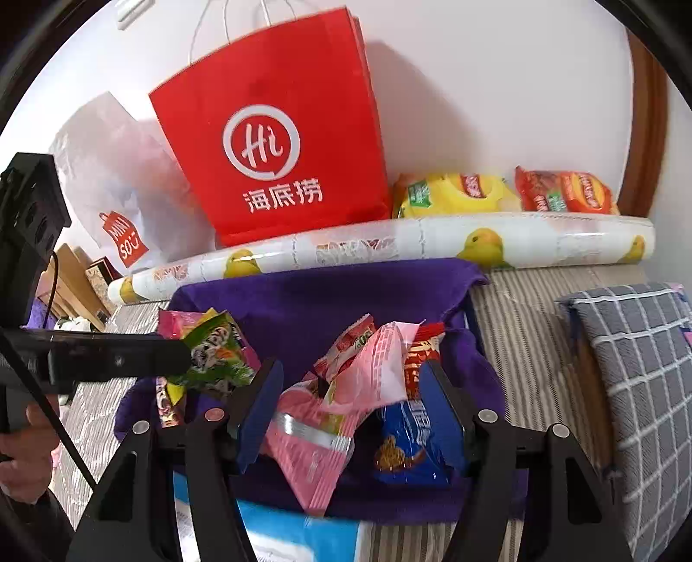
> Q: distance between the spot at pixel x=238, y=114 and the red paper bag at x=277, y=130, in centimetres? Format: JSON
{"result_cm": 4.4}
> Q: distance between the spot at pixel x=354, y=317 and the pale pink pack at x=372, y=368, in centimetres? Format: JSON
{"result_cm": 10.8}
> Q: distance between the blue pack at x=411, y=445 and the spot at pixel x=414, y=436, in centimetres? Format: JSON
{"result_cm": 0.6}
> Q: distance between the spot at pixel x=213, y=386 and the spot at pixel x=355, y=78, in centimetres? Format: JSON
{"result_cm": 26.4}
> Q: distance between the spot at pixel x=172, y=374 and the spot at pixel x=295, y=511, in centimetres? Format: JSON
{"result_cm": 9.7}
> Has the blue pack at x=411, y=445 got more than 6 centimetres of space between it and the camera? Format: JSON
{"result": true}
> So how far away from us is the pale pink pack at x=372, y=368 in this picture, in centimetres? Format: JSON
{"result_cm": 14.0}
